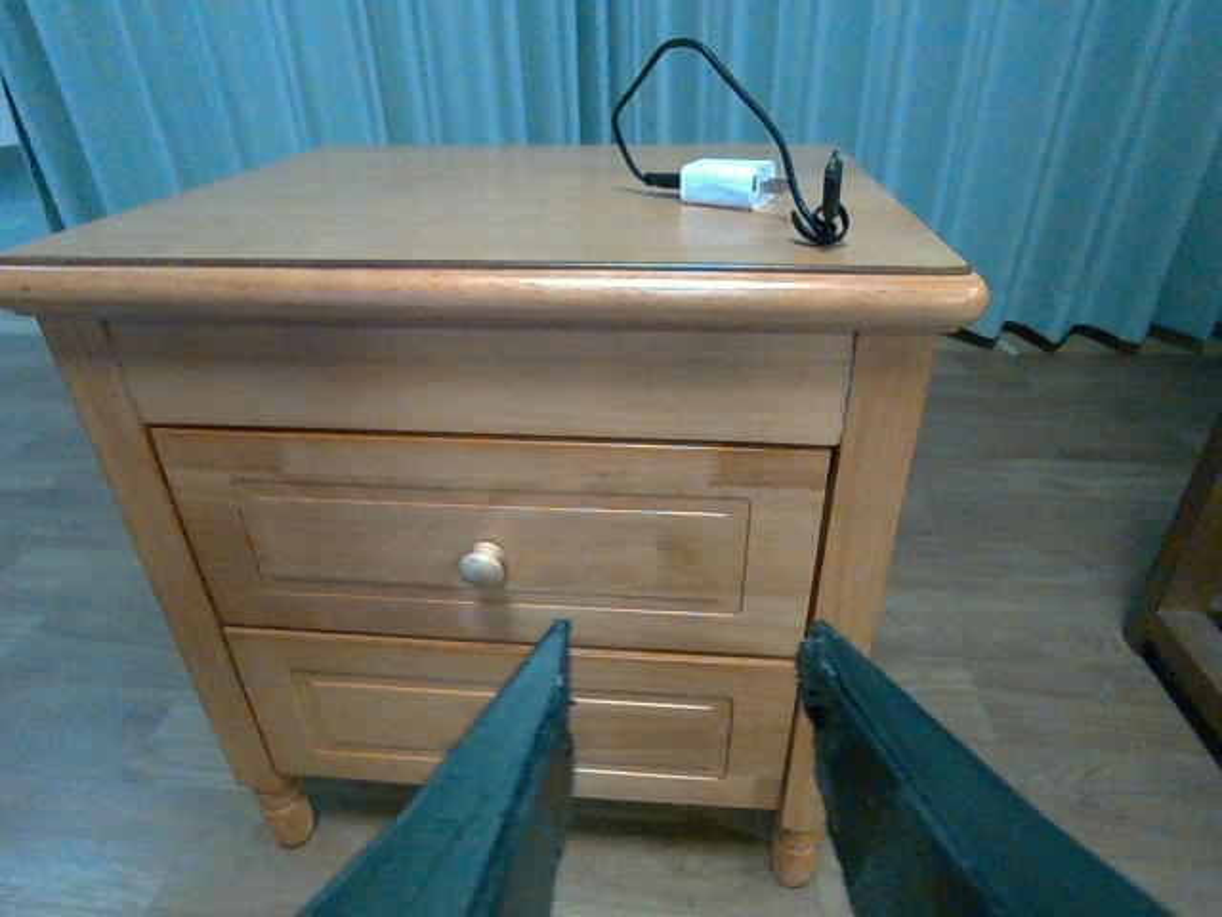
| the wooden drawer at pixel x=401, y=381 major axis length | 15 inches. |
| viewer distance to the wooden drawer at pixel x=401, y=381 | 15 inches. |
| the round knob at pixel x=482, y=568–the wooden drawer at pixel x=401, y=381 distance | 4 inches. |
